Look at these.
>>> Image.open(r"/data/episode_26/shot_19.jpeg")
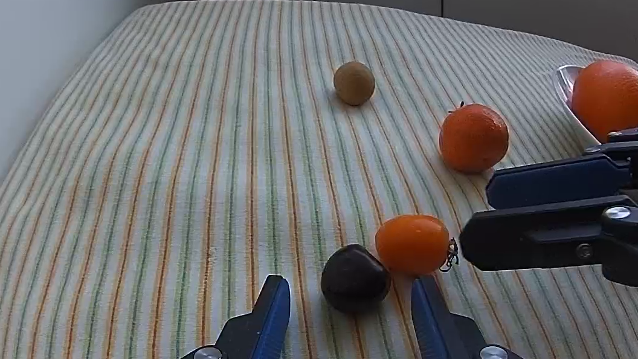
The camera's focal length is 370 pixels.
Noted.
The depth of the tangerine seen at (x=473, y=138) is 173 mm.
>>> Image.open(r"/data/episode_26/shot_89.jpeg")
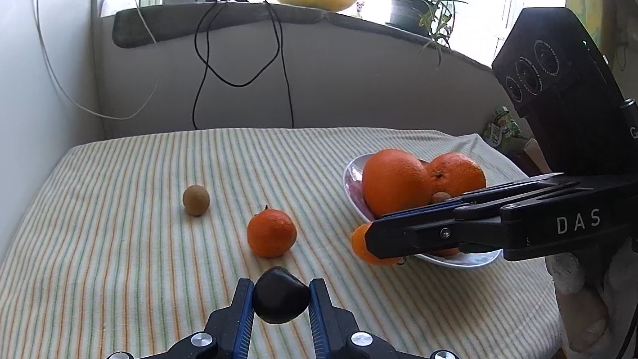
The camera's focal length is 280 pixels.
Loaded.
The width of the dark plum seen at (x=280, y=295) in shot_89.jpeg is 23 mm.
